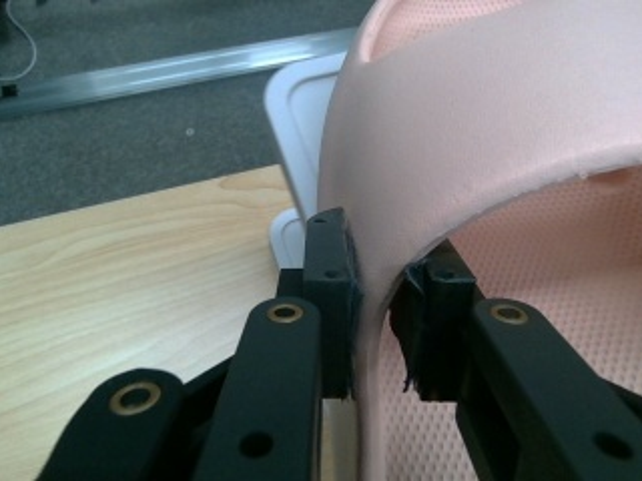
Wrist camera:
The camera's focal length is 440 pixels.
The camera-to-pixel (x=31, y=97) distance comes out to 107 centimetres.
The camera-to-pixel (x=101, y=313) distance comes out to 31 centimetres.
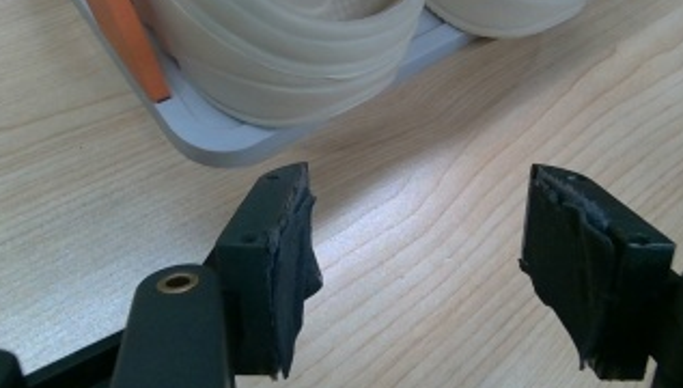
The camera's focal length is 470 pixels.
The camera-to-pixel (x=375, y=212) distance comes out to 18 centimetres.
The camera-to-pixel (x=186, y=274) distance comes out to 7 centimetres.
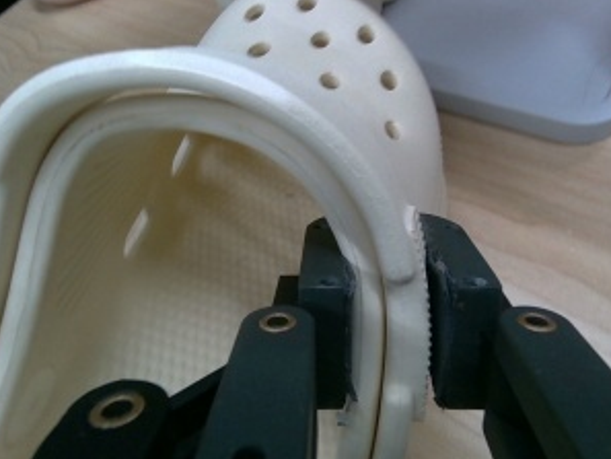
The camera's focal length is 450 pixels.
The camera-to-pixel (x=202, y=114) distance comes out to 8 centimetres.
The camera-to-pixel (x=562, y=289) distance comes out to 16 centimetres.
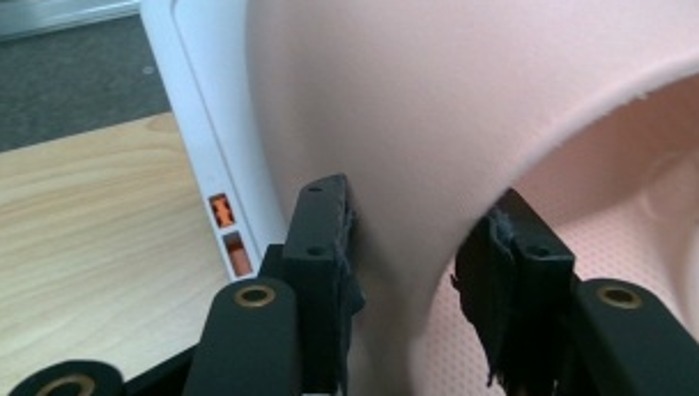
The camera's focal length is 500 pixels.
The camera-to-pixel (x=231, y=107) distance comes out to 15 centimetres.
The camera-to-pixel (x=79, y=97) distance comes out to 100 centimetres.
